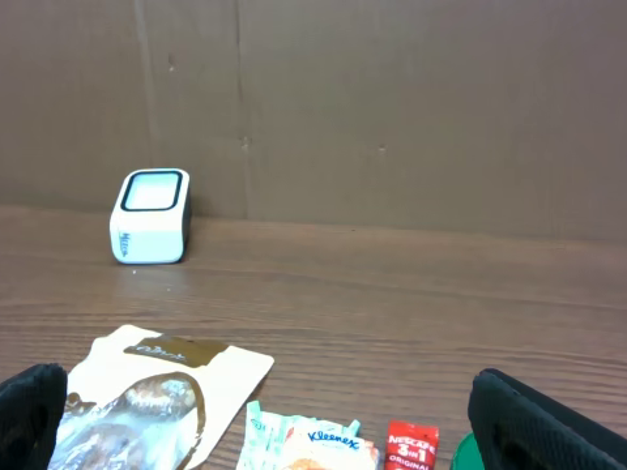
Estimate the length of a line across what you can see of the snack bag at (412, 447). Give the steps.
Actual size ≈ 3.1 cm
Edges: (386, 444), (436, 450)
Size in pixels = √((436 - 386)² + (450 - 444)²) = 50 px
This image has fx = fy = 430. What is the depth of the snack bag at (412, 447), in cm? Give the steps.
Depth = focal length × actual size / size in pixels = 430 × 3.1 / 50 = 26.7 cm
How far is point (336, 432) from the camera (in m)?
0.275
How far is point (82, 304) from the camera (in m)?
0.451
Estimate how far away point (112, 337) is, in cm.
40.0
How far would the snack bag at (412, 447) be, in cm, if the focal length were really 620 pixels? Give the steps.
Depth = focal length × actual size / size in pixels = 620 × 3.1 / 50 = 38.4 cm
